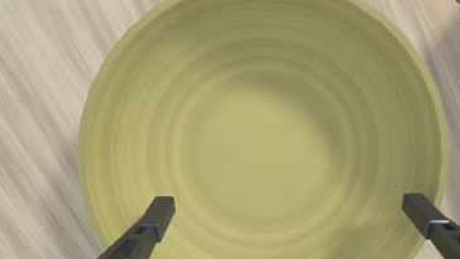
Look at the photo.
With the gripper as reference, the surface at (450, 126) sits to the right.
From the current fingertip position, the bowl @ (264, 150) is reached by moving 1 centimeter to the left, 1 centimeter up and 3 centimeters forward.
In gripper coordinates, the vertical delta from the gripper's pointing axis to the surface at (450, 126) is 2 centimeters up.
Along the gripper's pointing direction, the surface at (450, 126) lies ahead of the fingertips by 4 centimeters.
